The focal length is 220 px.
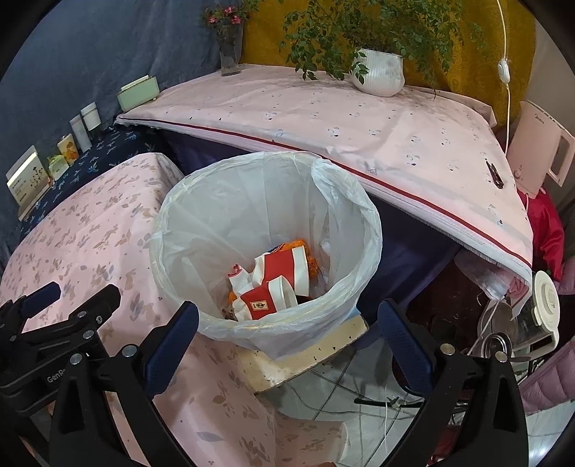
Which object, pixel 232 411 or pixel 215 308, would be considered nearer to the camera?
pixel 232 411

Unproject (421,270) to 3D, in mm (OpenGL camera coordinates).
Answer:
(312, -67, -456)

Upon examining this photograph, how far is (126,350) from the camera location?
0.061 metres

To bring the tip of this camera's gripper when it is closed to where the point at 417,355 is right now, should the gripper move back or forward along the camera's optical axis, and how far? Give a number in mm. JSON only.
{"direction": "back", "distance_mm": 63}

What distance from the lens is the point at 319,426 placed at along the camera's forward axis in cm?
28.4

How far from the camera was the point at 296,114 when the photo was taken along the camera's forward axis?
0.358 meters

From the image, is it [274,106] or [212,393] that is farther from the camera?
[274,106]

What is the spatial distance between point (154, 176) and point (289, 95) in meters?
0.367

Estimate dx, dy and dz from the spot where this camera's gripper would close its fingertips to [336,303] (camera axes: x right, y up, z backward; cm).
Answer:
(3.4, -1.0, -3.0)

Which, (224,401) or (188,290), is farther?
(188,290)

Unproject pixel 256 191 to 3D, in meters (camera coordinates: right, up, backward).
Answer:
(-0.052, 0.079, -0.341)

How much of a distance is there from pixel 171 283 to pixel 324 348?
30.2cm

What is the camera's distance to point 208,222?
1.057 ft

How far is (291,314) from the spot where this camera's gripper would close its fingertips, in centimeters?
3.3

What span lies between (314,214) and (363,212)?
0.378 feet

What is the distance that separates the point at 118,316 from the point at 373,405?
0.863m

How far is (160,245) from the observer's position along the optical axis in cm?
21.0

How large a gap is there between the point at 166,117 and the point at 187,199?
14.22 inches

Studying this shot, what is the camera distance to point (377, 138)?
0.962 feet

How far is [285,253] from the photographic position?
1.201ft

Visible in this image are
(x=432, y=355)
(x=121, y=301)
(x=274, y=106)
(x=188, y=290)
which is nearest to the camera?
(x=432, y=355)

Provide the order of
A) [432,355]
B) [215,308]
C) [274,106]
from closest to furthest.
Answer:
1. [432,355]
2. [215,308]
3. [274,106]

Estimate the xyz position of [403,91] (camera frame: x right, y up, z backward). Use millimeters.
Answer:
(383, 502, -546)

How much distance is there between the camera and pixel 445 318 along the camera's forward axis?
15.90 inches

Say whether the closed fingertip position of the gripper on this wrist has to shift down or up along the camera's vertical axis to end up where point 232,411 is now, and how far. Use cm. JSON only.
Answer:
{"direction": "down", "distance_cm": 11.5}

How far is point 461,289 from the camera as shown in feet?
1.454

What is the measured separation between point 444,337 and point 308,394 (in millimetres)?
569
